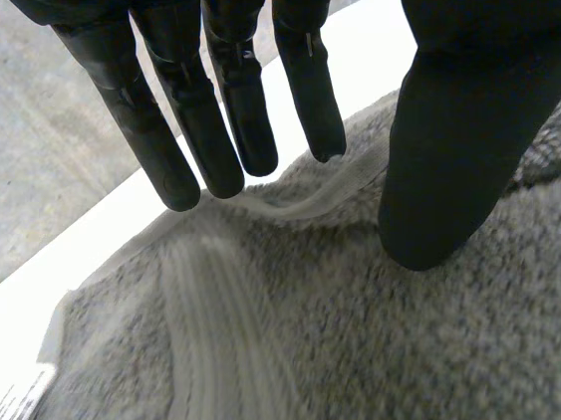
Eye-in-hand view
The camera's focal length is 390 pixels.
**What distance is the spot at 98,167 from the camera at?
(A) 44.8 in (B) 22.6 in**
(B) 22.6 in

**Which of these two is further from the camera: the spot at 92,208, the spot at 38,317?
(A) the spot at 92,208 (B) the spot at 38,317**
(A) the spot at 92,208

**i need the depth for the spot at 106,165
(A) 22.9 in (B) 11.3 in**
(A) 22.9 in

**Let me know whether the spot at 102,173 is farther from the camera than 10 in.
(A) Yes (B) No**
(A) Yes

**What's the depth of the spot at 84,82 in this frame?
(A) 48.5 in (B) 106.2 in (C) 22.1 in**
(C) 22.1 in

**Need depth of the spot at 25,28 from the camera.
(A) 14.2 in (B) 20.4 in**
(B) 20.4 in

